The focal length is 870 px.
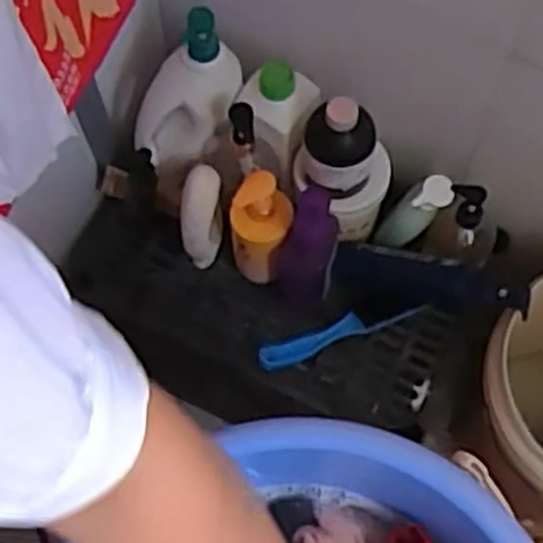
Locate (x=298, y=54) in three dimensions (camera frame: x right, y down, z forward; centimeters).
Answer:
(3.3, -25.5, 103.0)

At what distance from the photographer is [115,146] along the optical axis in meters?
1.114

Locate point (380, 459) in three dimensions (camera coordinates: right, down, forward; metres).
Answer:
(0.068, 0.118, 0.536)

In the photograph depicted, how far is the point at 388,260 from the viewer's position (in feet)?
3.431

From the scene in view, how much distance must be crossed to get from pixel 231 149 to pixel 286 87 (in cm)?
10.5

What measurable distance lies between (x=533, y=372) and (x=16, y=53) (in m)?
0.904

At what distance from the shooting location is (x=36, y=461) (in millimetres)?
292

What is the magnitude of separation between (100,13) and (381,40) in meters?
0.318

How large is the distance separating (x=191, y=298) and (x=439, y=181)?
0.375 metres

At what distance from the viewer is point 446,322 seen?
104.5cm

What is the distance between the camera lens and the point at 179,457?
1.159 ft

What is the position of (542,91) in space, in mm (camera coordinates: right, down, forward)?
(302, -199, 959)

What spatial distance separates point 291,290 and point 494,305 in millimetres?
258

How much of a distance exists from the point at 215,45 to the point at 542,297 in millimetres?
541

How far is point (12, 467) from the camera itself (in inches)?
11.26

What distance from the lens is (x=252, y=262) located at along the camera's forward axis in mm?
1034

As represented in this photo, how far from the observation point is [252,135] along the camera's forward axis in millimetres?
975

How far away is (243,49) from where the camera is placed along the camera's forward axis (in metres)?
1.050
